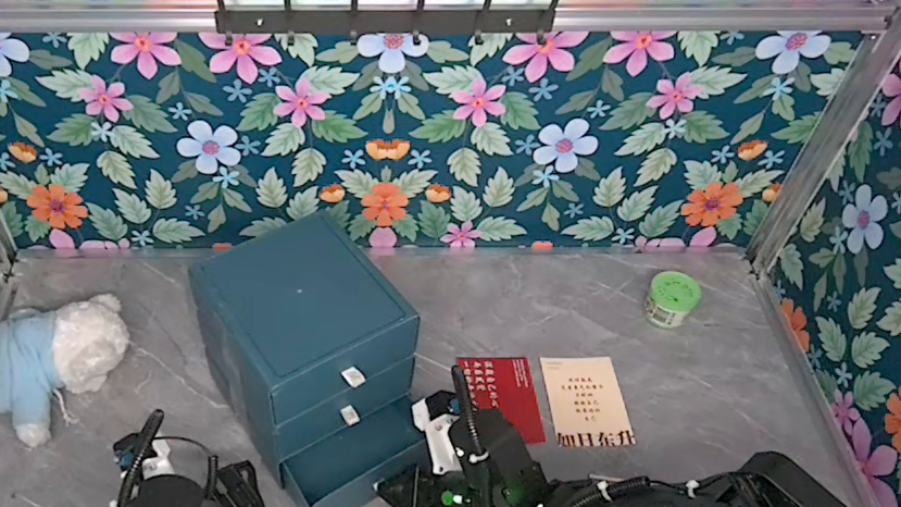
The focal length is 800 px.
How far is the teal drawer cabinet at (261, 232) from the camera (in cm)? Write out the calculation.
Real size ≈ 15.0 cm
Endpoints: (200, 252), (322, 212)
Size in the image = √((322 − 200)² + (252 − 212)²) = 128 px
Distance = focal length × real size ÷ size in the image = 800 × 15.0 ÷ 128 = 93.8 cm
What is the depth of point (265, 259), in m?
0.910
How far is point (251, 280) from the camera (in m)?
0.895
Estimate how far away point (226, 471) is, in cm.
80.2
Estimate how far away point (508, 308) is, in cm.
116.8
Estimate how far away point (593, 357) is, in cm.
110.9
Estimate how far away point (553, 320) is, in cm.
114.5
